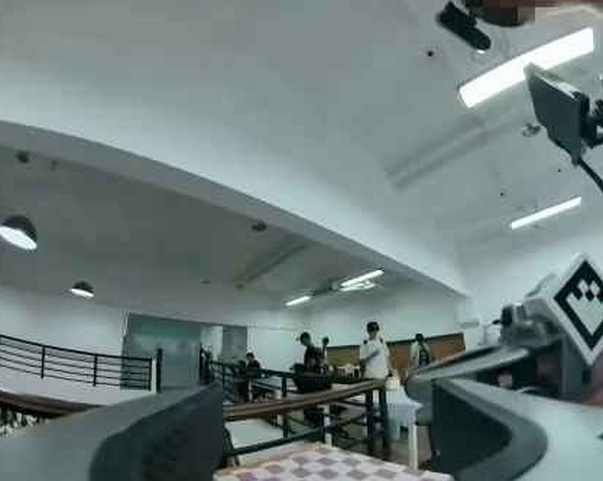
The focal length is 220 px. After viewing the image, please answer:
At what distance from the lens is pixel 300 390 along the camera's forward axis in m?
2.509

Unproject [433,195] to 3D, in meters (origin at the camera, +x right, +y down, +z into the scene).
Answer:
(2.024, -0.764, 3.066)

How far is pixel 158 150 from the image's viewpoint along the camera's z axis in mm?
1090

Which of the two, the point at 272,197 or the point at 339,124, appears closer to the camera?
the point at 272,197

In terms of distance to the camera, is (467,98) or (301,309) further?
(301,309)

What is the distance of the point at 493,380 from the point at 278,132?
6.685ft

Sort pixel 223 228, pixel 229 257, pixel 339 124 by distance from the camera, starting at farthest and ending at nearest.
pixel 229 257 > pixel 223 228 > pixel 339 124

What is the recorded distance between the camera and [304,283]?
6.209 metres

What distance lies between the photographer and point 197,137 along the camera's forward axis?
1289 millimetres

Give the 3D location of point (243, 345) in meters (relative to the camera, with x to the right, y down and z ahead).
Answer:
(-1.573, 2.713, 5.226)

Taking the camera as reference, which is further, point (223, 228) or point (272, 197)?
point (223, 228)

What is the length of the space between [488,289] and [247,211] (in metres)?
4.641

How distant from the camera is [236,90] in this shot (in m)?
1.721

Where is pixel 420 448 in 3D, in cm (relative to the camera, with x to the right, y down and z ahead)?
(141.2, 251.3, 167.1)

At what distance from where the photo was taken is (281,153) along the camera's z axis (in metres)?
1.720

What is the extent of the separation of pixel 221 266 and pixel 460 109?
536.9 centimetres

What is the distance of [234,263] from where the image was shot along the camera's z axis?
16.808 ft

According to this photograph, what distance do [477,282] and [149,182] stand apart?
17.328 feet

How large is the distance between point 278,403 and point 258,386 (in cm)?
299.1

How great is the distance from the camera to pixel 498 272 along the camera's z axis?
3335mm

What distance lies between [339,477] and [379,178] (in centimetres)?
291.9

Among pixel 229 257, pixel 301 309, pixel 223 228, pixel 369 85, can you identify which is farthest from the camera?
pixel 301 309

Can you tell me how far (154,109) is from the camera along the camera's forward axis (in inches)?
46.15
